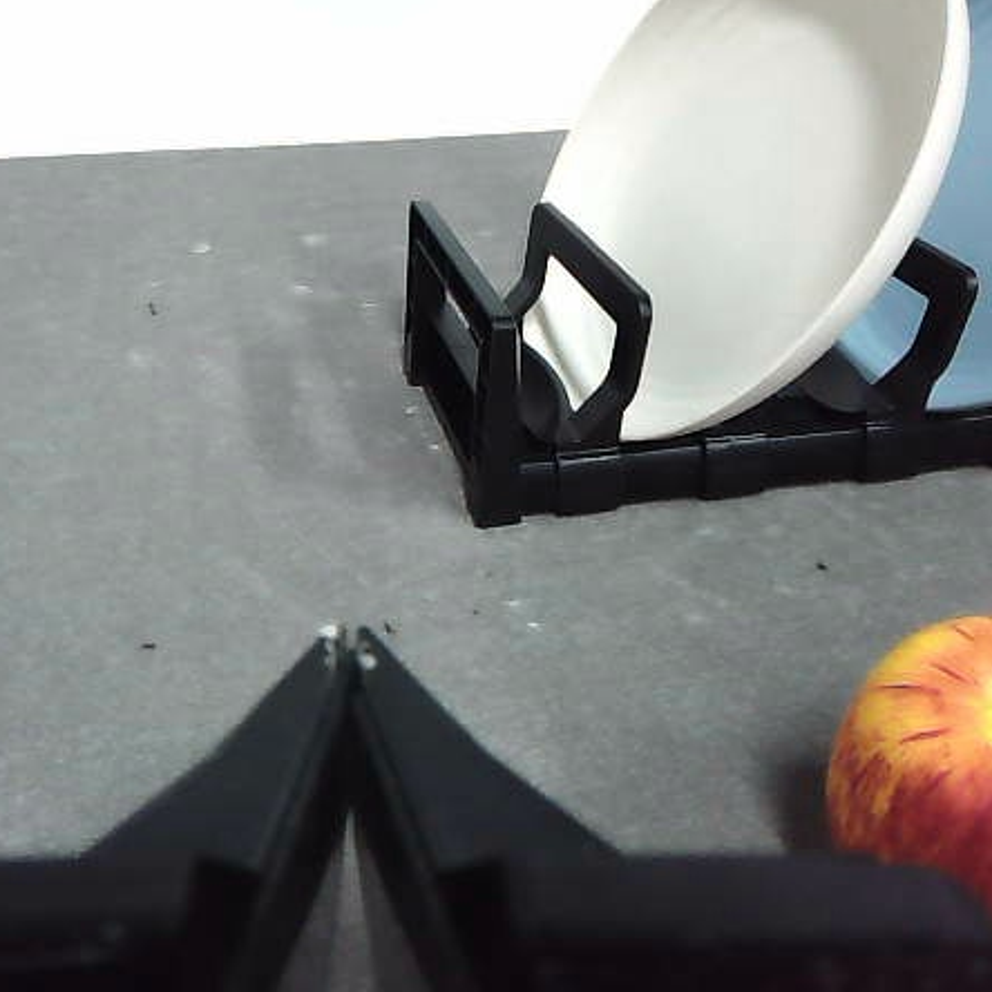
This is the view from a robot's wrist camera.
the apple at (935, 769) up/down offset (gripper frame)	Down by 53 millimetres
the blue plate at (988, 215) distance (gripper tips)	390 millimetres
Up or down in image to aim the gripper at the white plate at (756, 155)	Up
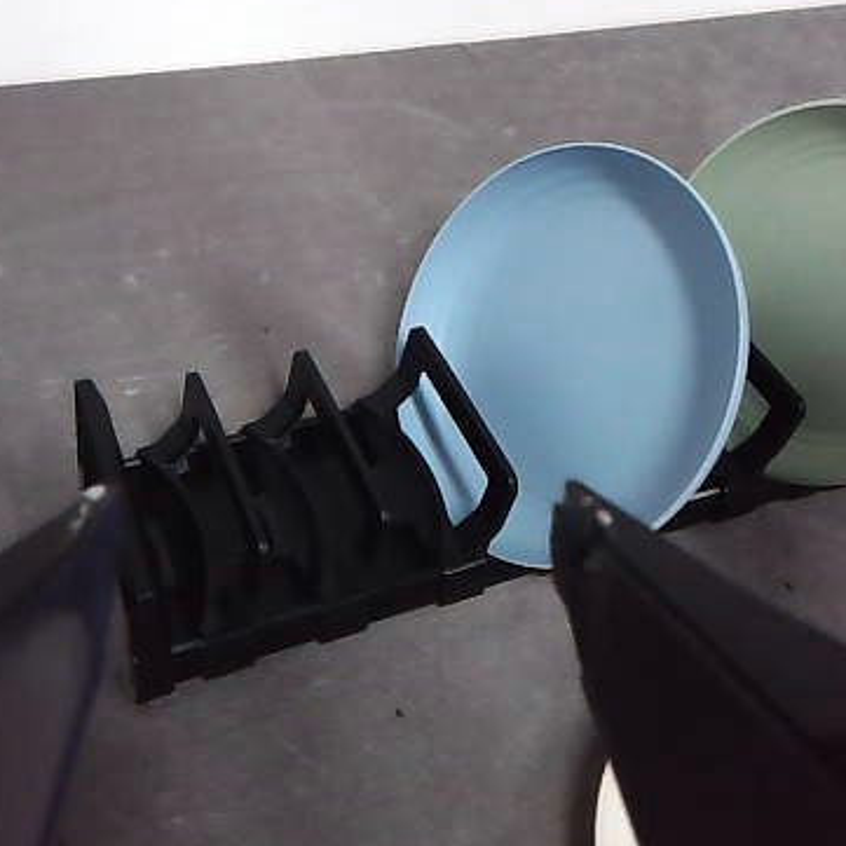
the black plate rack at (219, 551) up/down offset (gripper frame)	Down by 208 millimetres
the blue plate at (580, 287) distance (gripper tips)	411 millimetres
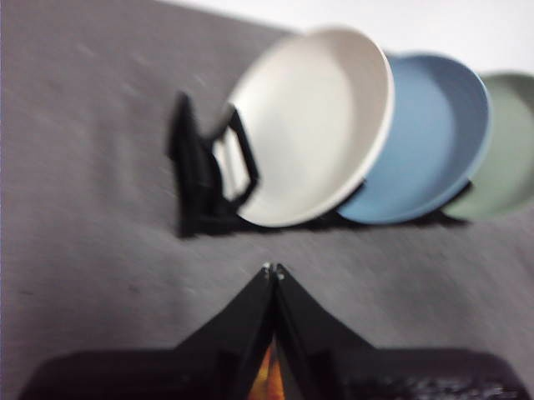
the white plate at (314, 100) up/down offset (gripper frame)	Up by 32 millimetres
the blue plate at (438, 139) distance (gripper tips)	330 millimetres
